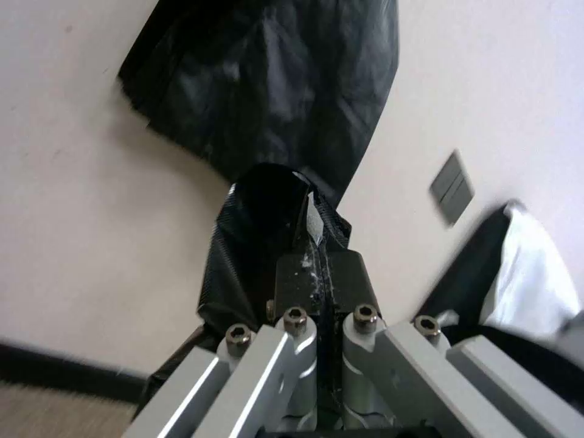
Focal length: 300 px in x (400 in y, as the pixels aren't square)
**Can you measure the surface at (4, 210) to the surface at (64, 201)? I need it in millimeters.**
Roughly 65 mm.

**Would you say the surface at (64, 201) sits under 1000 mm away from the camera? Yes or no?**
yes

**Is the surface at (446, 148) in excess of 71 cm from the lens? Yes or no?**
no

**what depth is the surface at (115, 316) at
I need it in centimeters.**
50.9 cm or so.

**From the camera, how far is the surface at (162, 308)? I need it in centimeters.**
I'd estimate 54.4 cm.

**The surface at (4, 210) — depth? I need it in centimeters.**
About 38.2 cm.

